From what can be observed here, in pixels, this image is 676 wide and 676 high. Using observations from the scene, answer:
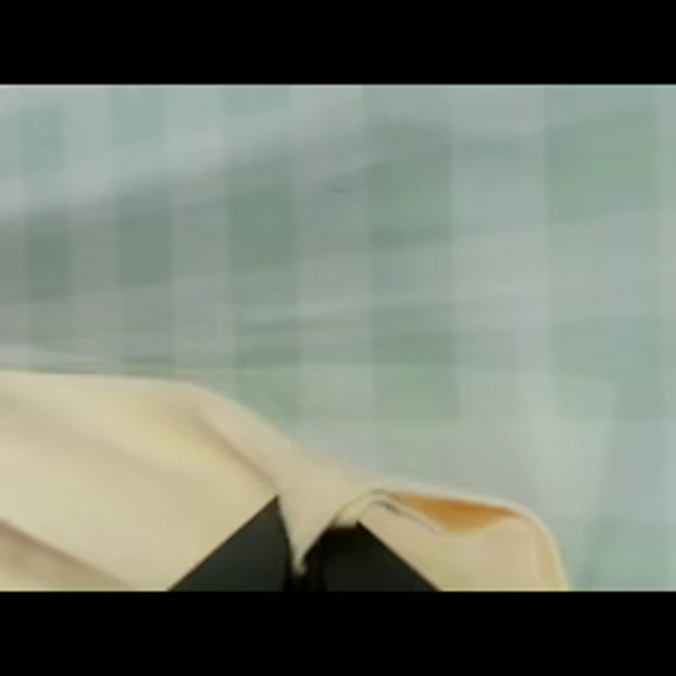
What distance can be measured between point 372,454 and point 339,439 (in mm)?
19

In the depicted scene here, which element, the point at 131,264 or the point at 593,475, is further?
the point at 131,264

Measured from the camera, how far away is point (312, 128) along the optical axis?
0.342 meters

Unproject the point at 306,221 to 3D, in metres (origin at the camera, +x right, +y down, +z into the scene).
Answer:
(0.006, -0.077, 0.345)

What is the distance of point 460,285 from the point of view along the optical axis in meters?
0.309

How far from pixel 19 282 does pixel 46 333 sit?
41mm

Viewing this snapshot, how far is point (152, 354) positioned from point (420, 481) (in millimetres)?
173

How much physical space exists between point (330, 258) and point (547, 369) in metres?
0.115

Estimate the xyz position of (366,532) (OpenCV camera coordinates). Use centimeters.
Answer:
(1.7, 3.7, 16.1)

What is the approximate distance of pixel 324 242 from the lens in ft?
1.120

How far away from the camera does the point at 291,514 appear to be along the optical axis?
0.584 ft

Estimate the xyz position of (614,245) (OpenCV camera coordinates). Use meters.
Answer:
(0.128, -0.052, 0.277)

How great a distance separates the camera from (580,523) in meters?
0.291

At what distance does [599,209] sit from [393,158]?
0.307 feet

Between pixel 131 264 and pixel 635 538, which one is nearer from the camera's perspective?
pixel 635 538

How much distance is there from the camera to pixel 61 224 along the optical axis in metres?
0.429

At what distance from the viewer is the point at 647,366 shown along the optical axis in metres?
0.274

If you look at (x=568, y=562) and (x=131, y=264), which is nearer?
(x=568, y=562)

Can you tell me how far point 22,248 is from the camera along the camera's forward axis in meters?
0.447

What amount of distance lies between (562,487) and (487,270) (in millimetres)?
99

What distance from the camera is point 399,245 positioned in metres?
0.322
